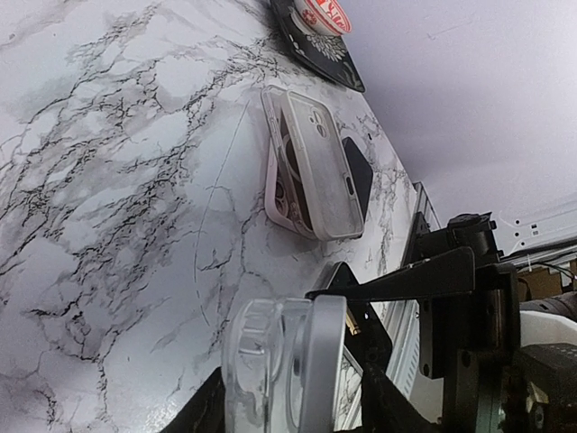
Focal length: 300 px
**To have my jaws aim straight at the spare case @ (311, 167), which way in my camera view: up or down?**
Up, in the image.

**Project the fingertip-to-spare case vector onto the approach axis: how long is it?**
About 212 mm along the axis.

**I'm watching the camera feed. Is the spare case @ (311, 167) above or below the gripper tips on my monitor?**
The spare case @ (311, 167) appears above the gripper tips in the picture.

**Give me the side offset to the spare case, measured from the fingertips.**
Maybe 14 mm to the right.

